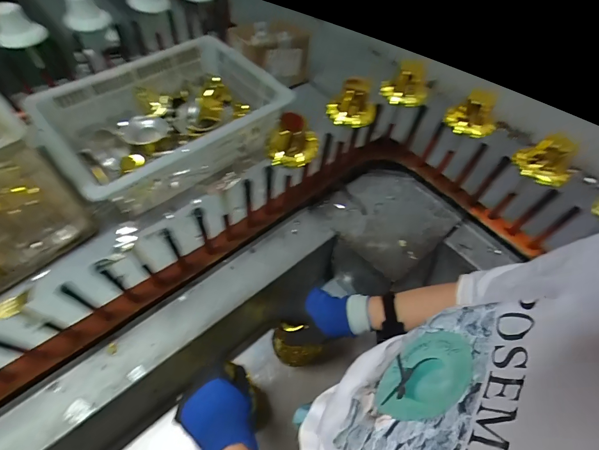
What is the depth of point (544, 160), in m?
0.56
